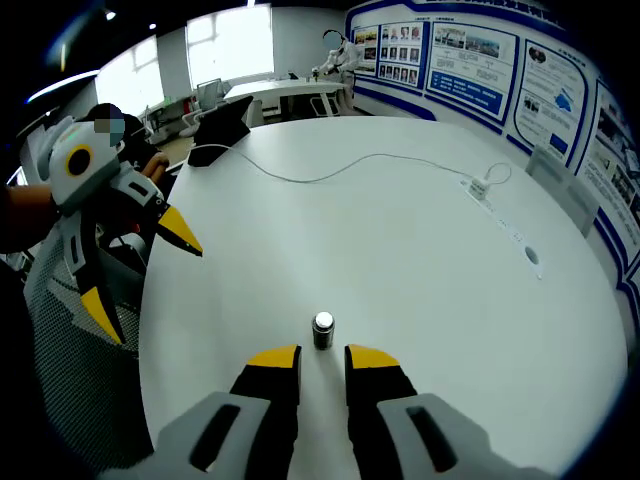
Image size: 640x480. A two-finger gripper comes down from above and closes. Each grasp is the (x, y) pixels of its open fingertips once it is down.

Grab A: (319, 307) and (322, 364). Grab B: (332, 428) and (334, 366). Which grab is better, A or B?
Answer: A

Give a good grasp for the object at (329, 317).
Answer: [[322, 309], [325, 361]]

